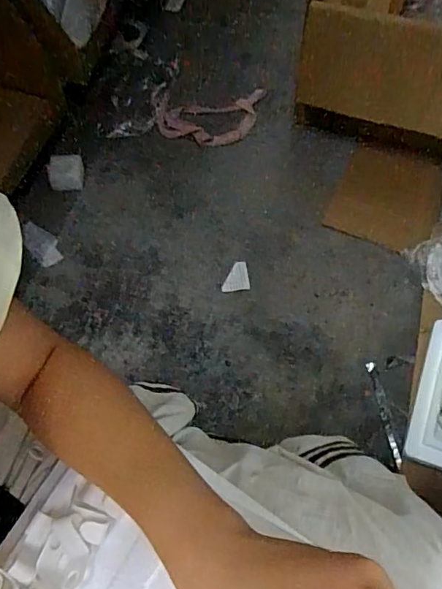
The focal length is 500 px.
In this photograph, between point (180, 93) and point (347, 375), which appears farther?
point (180, 93)

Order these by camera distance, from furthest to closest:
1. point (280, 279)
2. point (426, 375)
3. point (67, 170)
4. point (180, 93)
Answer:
point (180, 93) → point (67, 170) → point (280, 279) → point (426, 375)

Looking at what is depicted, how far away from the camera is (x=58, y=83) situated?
1115 millimetres

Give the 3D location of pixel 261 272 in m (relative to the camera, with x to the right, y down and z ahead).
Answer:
(0.079, -0.039, 0.957)

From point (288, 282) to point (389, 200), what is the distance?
12.51 inches

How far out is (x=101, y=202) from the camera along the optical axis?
1.065 m

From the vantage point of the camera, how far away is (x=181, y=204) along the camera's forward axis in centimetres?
106.4

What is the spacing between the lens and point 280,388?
2.783ft

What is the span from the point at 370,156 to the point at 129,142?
1.706ft

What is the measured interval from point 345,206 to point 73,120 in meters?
0.622

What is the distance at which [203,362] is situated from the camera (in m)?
0.871

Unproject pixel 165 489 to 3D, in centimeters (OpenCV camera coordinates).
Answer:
(-2.8, 10.0, 24.3)

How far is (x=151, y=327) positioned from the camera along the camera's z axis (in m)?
0.908

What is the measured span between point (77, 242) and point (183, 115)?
37.2cm

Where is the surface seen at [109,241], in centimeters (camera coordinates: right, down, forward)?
(-22.1, -10.1, 101.6)

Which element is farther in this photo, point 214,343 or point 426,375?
point 214,343

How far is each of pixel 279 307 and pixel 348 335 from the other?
13.6 cm

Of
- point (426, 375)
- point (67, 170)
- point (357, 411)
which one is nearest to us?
point (426, 375)

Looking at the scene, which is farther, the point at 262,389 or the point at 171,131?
the point at 171,131

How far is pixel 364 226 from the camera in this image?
1108 millimetres

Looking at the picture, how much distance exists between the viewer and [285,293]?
0.932 meters

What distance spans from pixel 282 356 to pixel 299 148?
1.566 ft

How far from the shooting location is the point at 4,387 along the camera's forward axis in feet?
0.994
